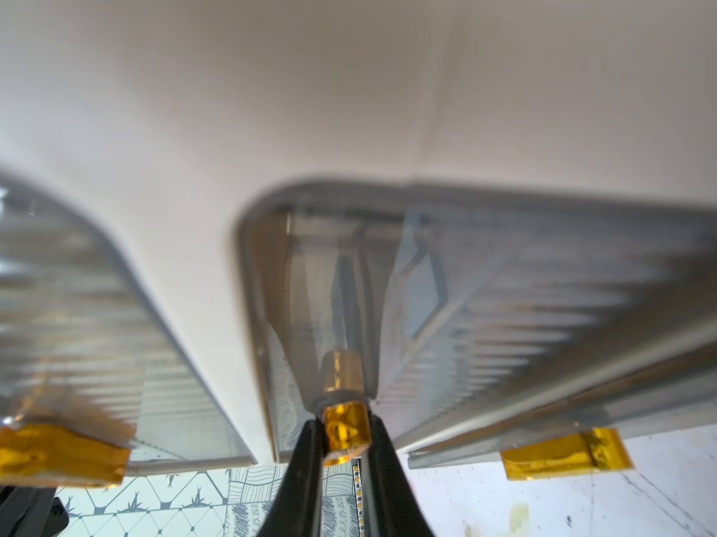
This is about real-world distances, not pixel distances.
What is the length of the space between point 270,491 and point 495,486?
53.3 centimetres

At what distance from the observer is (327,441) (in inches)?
3.39

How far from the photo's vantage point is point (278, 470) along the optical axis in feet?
2.024

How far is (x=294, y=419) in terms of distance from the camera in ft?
0.316

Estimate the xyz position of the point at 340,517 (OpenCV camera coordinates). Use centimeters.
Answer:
(-3.7, 46.1, 60.5)

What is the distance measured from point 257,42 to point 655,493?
199 millimetres

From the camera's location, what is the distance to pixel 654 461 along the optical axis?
134 mm

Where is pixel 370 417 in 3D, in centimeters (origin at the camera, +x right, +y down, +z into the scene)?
(0.3, 4.1, 9.1)

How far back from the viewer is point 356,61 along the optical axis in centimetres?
2.9

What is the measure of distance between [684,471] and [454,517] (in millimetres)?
202

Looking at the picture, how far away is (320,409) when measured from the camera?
90mm

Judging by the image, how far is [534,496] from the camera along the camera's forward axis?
192mm

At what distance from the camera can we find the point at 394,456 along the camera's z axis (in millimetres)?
80

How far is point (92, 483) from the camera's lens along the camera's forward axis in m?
0.095

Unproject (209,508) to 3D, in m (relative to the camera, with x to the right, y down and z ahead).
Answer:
(-0.286, 0.426, 0.561)
